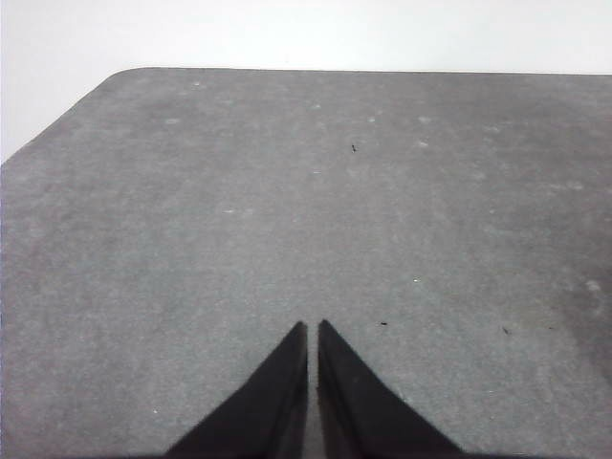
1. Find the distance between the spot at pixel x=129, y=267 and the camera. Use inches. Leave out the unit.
12.0
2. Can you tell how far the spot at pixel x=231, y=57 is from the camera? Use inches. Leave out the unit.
26.4
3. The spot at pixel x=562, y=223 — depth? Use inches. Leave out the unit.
14.0
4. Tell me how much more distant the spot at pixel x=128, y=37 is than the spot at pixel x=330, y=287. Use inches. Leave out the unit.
14.2
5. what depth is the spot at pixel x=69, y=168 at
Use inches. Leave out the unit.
16.4
